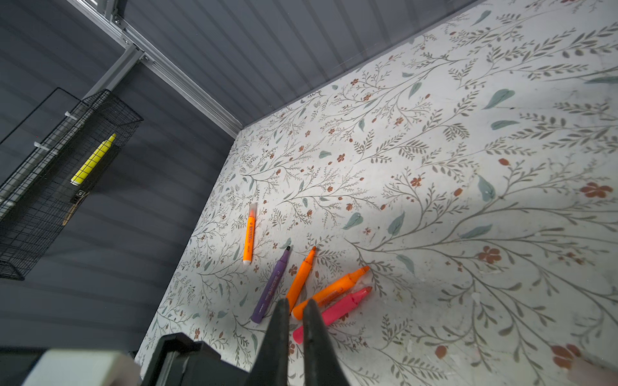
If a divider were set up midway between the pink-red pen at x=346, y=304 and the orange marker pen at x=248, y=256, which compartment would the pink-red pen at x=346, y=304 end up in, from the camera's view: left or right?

right

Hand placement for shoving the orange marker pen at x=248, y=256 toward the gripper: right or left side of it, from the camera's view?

left

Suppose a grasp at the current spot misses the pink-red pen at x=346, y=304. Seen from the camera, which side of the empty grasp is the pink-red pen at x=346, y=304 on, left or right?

right

